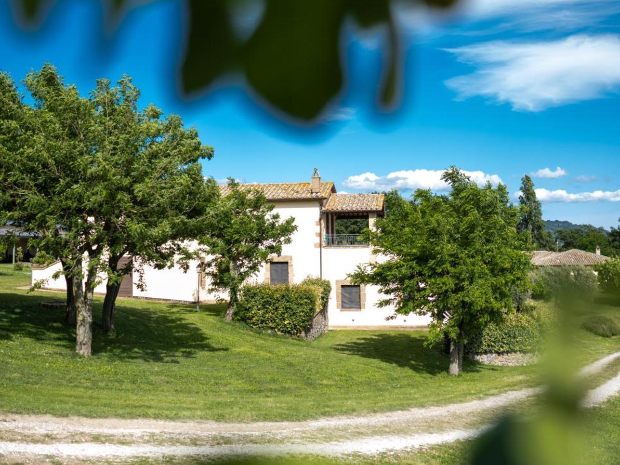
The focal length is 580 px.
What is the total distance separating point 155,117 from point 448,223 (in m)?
8.02

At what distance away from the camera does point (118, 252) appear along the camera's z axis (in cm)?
1434

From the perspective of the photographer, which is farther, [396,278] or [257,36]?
[396,278]

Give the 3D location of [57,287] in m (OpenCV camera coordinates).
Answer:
(-12.32, 2.68, 29.10)

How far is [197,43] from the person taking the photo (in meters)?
0.33

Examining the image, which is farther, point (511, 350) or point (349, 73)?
point (511, 350)

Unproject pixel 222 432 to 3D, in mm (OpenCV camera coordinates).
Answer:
(-1299, 2993, 8846)

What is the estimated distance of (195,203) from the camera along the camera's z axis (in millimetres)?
15362

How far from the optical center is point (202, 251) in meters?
21.2

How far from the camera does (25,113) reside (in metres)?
13.2

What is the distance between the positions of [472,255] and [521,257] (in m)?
1.22

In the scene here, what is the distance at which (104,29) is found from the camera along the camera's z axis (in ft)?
1.09

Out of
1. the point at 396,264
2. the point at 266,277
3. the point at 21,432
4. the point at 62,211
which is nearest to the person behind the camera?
the point at 21,432

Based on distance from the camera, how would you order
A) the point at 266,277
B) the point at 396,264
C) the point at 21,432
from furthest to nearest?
the point at 266,277, the point at 396,264, the point at 21,432

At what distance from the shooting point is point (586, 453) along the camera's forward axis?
397mm

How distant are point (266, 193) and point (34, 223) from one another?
11.8 m

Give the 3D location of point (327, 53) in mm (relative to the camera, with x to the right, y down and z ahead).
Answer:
(10, -94, 305)

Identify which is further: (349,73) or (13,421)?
(13,421)

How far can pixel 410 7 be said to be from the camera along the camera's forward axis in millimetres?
357

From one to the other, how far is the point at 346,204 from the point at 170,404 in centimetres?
1700

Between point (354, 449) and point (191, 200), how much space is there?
10.1 metres

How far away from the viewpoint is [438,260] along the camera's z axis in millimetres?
15412

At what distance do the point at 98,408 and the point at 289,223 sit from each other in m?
14.5
